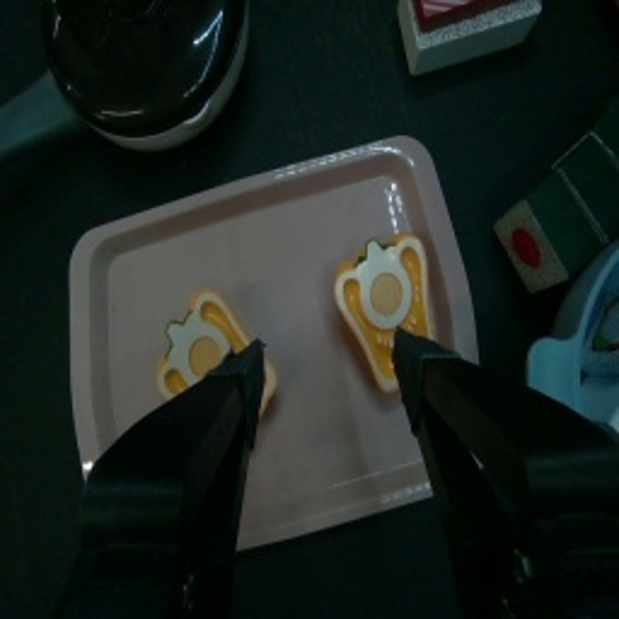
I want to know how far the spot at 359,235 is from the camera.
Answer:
About 22.1cm.
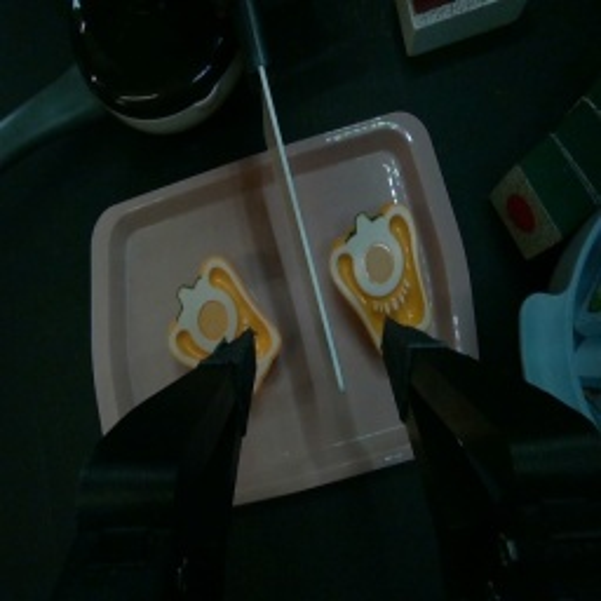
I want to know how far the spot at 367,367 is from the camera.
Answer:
About 21.2cm.
